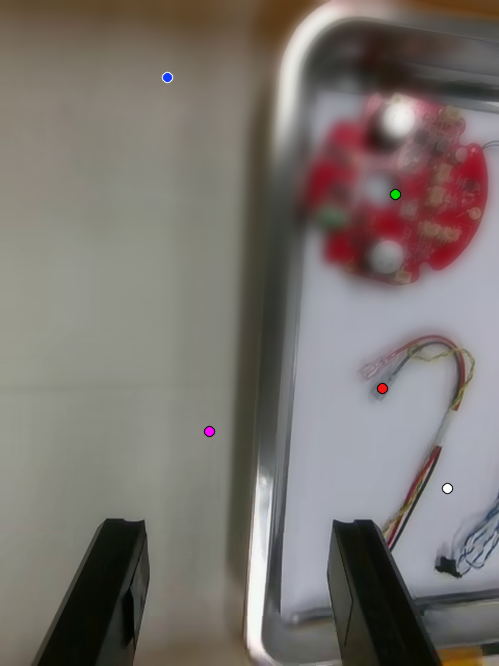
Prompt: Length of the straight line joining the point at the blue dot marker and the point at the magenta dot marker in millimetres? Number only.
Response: 175

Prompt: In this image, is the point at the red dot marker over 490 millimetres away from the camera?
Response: No

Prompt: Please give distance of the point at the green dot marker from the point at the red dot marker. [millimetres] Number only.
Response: 108

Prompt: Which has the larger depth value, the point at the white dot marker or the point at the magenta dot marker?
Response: point at the white dot marker

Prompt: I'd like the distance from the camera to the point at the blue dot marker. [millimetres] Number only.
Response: 187

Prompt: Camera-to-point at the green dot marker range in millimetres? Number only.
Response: 215

